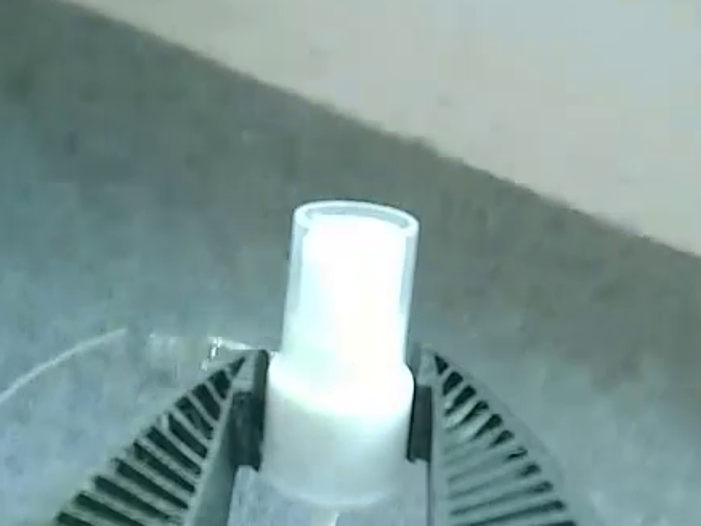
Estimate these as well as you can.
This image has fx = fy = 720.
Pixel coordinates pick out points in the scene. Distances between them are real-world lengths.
Distance between point (247, 400) and point (634, 199) please Answer: 36.4 cm
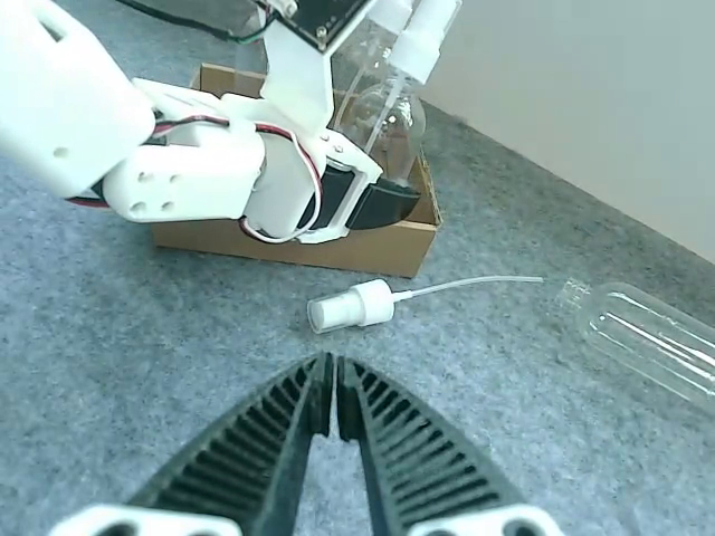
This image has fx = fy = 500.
Distance between point (35, 211) and point (311, 335) please Answer: 16.6 cm
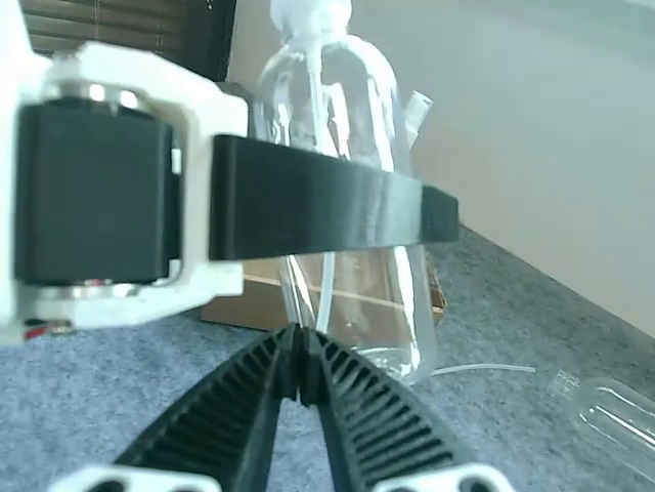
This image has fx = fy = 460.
Distance between point (269, 412) and point (31, 360) please Answer: 20.6 cm
